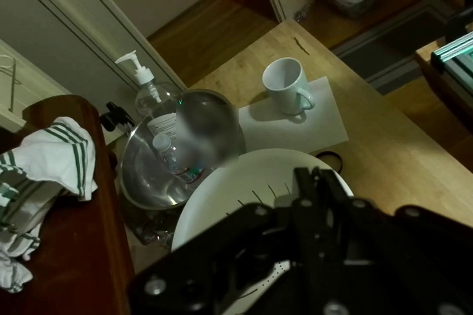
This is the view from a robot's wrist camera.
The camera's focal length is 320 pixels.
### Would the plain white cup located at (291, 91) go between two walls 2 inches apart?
no

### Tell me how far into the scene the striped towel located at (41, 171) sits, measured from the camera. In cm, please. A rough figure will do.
49 centimeters

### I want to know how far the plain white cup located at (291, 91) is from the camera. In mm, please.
607 millimeters

